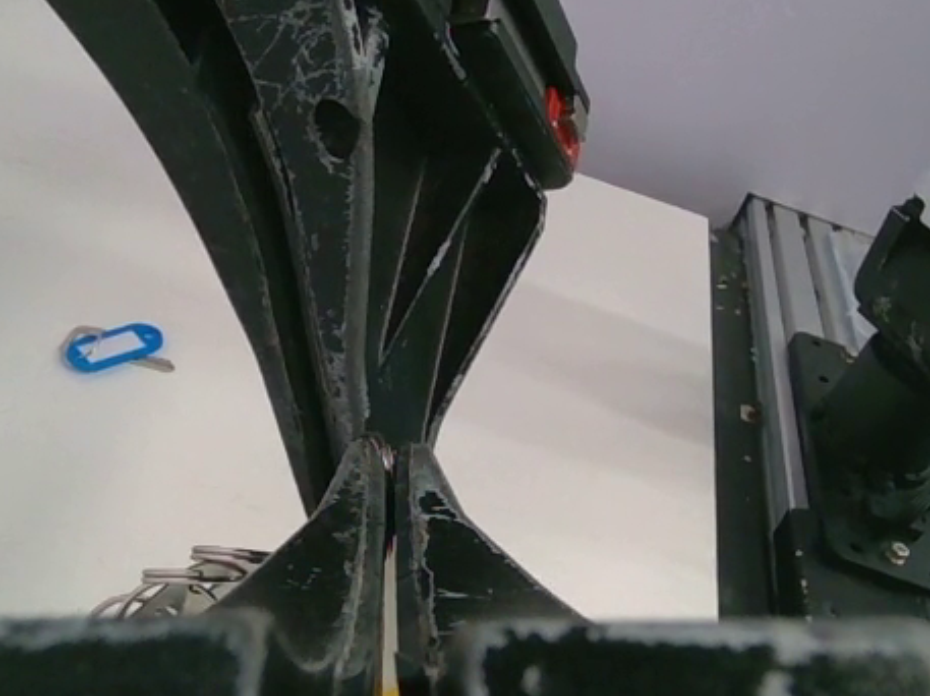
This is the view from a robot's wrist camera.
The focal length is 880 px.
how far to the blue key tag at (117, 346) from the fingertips The blue key tag at (117, 346) is 12.0 in away.
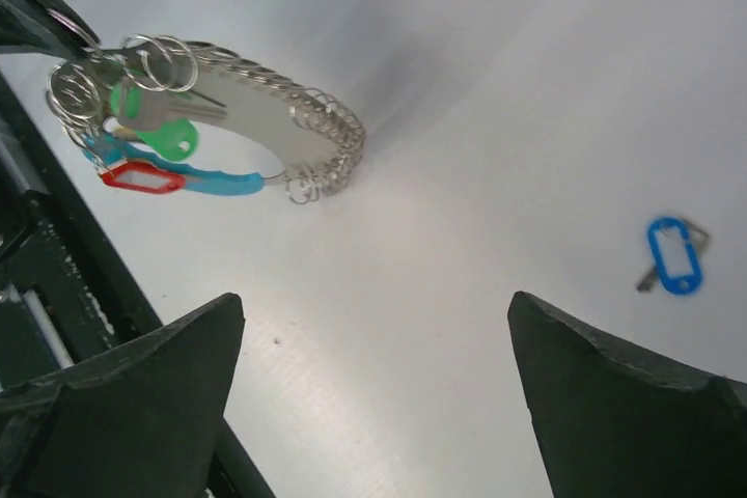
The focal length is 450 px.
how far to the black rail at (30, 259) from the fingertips The black rail at (30, 259) is 16.3 in away.
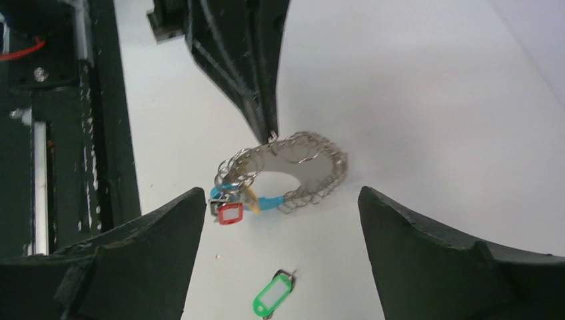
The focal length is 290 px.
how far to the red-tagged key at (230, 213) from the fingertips The red-tagged key at (230, 213) is 4.2 in away.
